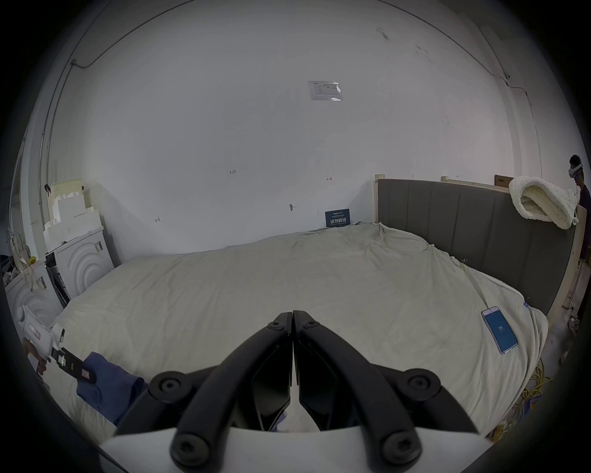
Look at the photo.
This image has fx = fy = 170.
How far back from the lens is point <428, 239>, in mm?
630 millimeters
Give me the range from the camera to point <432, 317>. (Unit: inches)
13 inches
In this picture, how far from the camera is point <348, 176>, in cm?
110 centimeters
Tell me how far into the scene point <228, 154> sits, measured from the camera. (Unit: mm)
960 millimeters
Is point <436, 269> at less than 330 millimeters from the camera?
no
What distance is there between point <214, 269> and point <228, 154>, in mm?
699 millimeters
